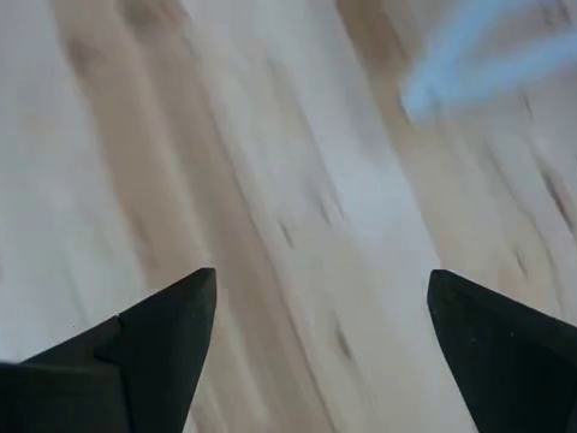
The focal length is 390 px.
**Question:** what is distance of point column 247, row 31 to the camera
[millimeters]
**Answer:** The depth is 250 millimeters.

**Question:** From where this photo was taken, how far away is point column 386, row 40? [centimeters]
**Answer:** Close to 24.5 centimeters.

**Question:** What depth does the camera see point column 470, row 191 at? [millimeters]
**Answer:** 237 millimeters.

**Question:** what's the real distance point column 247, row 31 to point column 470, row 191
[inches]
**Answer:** About 6.8 inches apart.

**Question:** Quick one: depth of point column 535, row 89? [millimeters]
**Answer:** Roughly 239 millimeters from the viewpoint.

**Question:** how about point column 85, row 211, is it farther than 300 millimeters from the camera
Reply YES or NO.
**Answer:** NO

